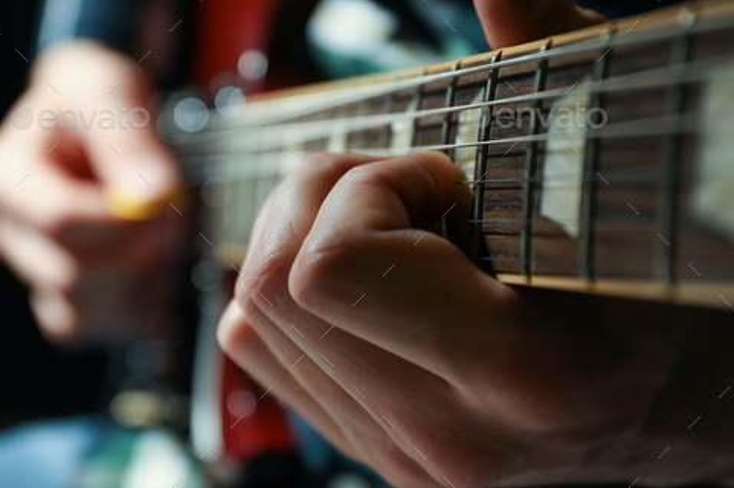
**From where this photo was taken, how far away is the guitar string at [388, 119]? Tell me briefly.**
From the viewpoint of this photo, the guitar string at [388, 119] is 0.239 m away.

